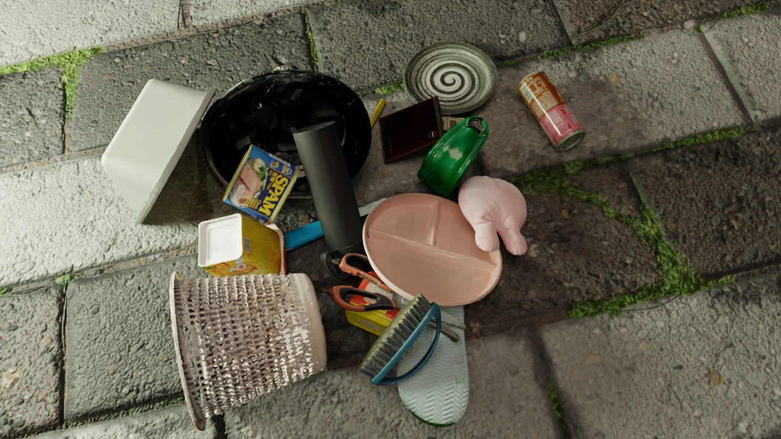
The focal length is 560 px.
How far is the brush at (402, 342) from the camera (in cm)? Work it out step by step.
Edges: (437, 305), (375, 385)
Physical size parallel to the image plane ≈ 14.1 cm
Size in the image = √((437 − 375)² + (385 − 305)²) = 101 px
Depth = focal length × physical size ÷ size in the image = 560 × 14.1 ÷ 101 = 78.2 cm
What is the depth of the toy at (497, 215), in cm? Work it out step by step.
Edges: (489, 177), (489, 252)
Physical size parallel to the image plane ≈ 12.5 cm
Size in the image = 252 − 177 = 75 px
Depth = focal length × physical size ÷ size in the image = 560 × 12.5 ÷ 75 = 93.3 cm
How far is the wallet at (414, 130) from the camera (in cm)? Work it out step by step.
Edges: (380, 141), (441, 117)
Physical size parallel to the image plane ≈ 11.8 cm
Size in the image = √((441 − 380)² + (141 − 117)²) = 66 px
Depth = focal length × physical size ÷ size in the image = 560 × 11.8 ÷ 66 = 100.1 cm
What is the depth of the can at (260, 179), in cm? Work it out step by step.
Edges: (276, 156), (247, 213)
Physical size parallel to the image plane ≈ 9.9 cm
Size in the image = √((276 − 247)² + (213 − 156)²) = 64 px
Depth = focal length × physical size ÷ size in the image = 560 × 9.9 ÷ 64 = 86.6 cm
